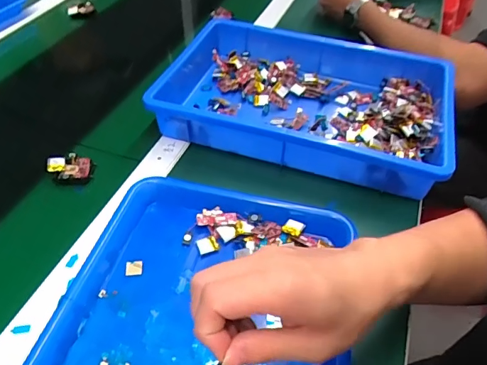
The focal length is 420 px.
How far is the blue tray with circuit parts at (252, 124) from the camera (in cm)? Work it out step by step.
Edges: (144, 92), (455, 155)
Actual size: about 44.8 cm
Size in pixels = sqrt((455 - 144)^2 + (155 - 92)^2) = 317 px
Distance = focal length * actual size / size in pixels = 420 * 44.8 / 317 = 59.4 cm
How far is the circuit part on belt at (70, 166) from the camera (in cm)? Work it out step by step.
Edges: (46, 164), (94, 170)
Actual size: about 6.0 cm
Size in pixels = sqrt((94 - 46)^2 + (170 - 164)^2) = 48 px
Distance = focal length * actual size / size in pixels = 420 * 6.0 / 48 = 52.5 cm
